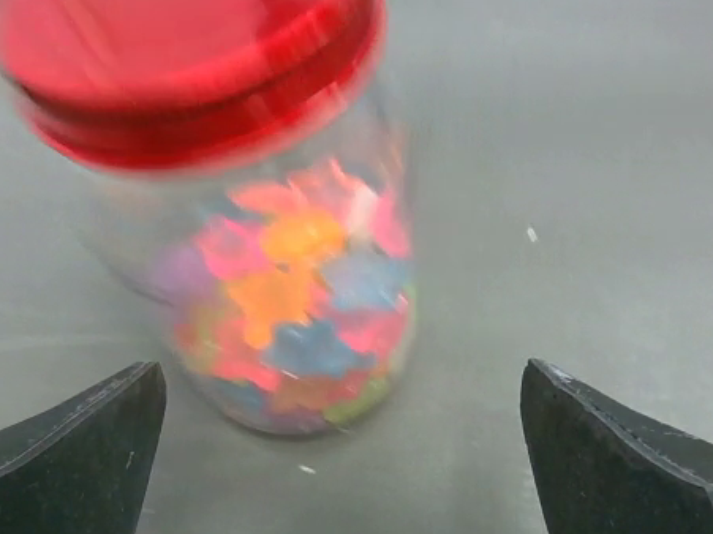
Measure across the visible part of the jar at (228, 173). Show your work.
Physical size ≈ 13.3 cm
Edge pixels: (87, 192), (401, 150)
Size in the image = √((401 - 87)² + (192 - 150)²) = 317 px
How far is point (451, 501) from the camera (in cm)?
17.6
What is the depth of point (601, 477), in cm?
10.2
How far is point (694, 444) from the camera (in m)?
0.093
